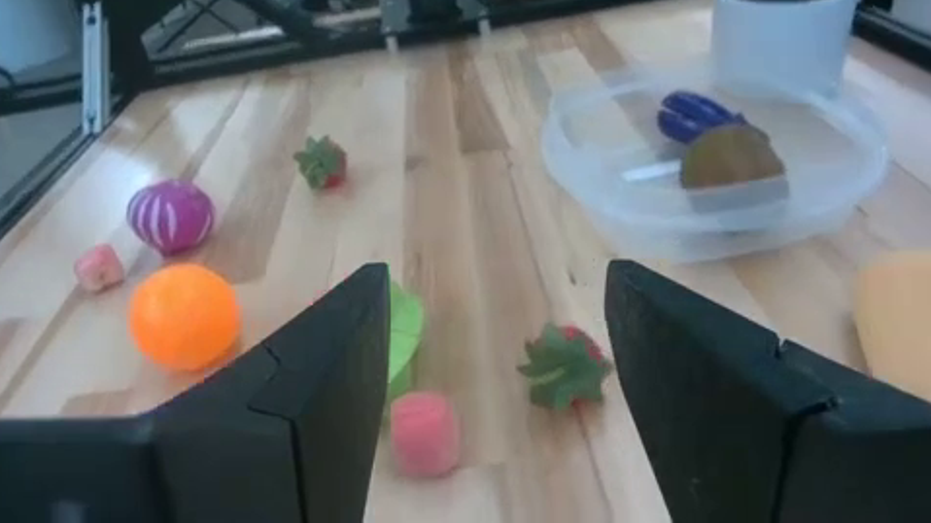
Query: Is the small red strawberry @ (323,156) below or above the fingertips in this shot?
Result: The small red strawberry @ (323,156) appears above the fingertips in the shot.
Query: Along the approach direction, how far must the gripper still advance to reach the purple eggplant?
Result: That'd be 0.301 m.
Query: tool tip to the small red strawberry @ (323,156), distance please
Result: 0.365 m, roughly.
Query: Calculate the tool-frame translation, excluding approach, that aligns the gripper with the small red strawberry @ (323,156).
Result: Move 0.096 m left and 0.091 m down.
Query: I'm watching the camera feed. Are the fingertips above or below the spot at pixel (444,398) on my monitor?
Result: In the picture, the fingertips are above the spot at pixel (444,398).
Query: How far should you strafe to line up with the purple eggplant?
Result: I'd say 0.151 m right.
